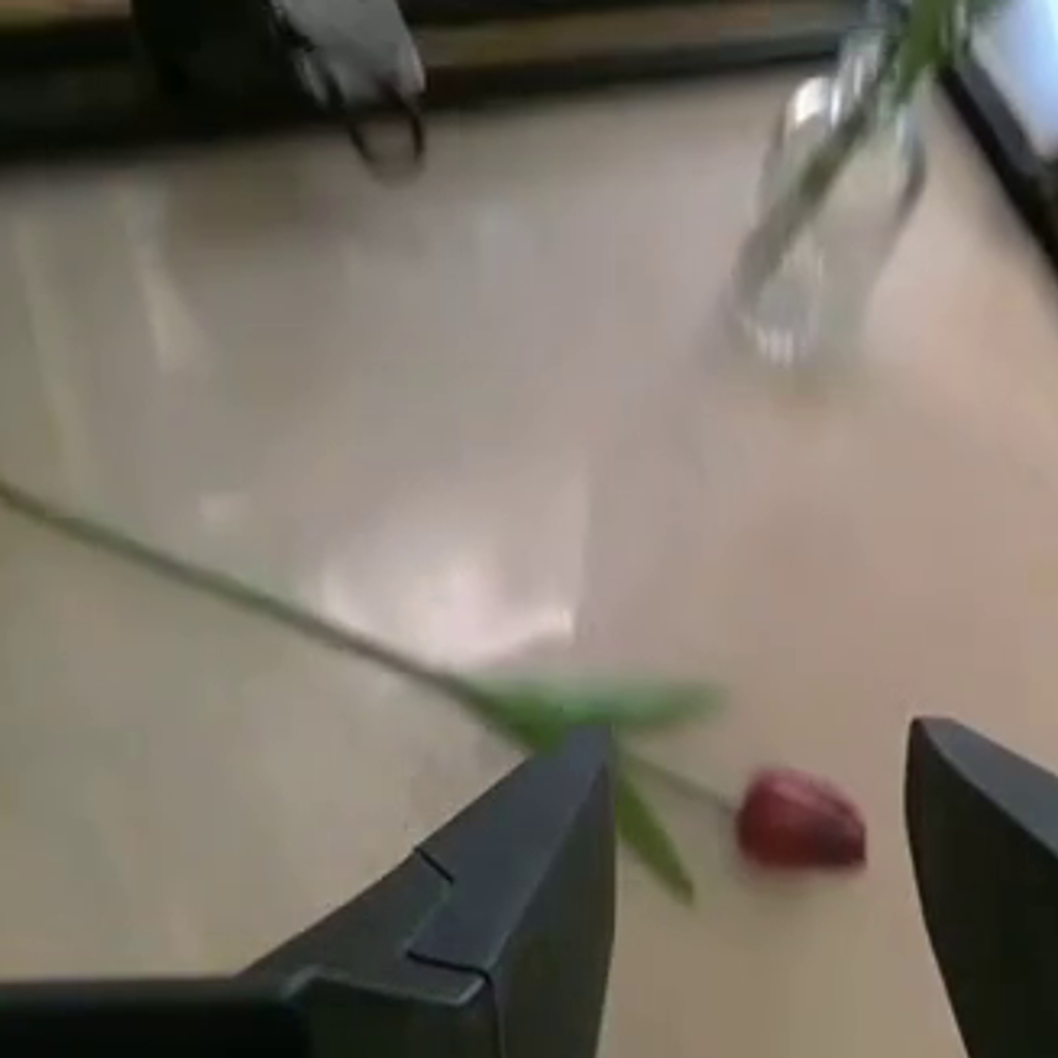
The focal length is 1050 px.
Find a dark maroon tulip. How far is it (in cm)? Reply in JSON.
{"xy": [800, 820], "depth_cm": 36.6}
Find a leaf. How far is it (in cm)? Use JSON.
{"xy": [642, 829], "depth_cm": 37.5}
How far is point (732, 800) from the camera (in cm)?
38.6
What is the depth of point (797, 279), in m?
0.440
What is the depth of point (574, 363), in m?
0.454
